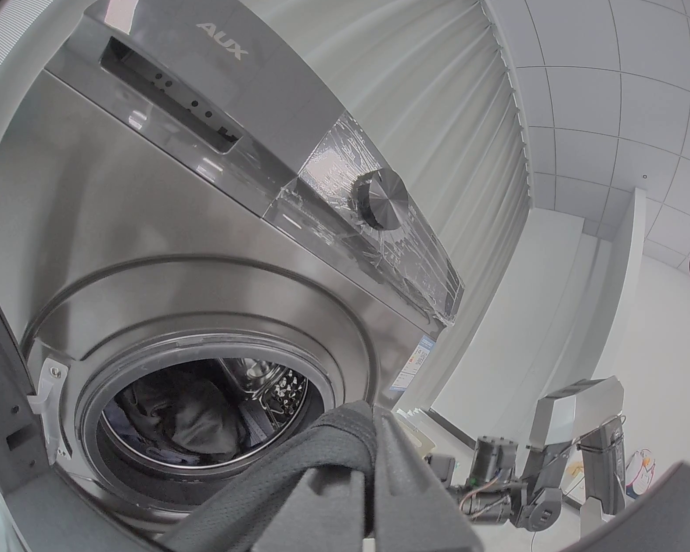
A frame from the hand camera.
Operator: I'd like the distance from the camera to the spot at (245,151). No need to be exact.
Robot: Roughly 138 millimetres
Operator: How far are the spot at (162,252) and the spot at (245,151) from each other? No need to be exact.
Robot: Roughly 88 millimetres
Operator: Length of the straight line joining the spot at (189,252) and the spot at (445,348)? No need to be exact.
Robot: Roughly 2083 millimetres
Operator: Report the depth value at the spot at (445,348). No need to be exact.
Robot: Roughly 1848 millimetres
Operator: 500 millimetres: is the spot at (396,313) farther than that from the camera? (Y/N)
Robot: N
